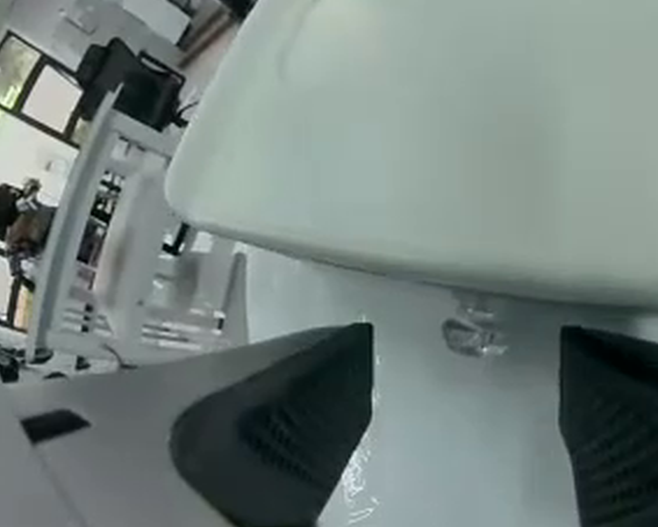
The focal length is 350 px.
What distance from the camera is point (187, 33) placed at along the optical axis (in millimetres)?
5080

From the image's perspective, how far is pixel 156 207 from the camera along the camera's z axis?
95.9 cm

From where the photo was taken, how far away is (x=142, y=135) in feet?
2.929

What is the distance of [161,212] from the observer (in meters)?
0.950
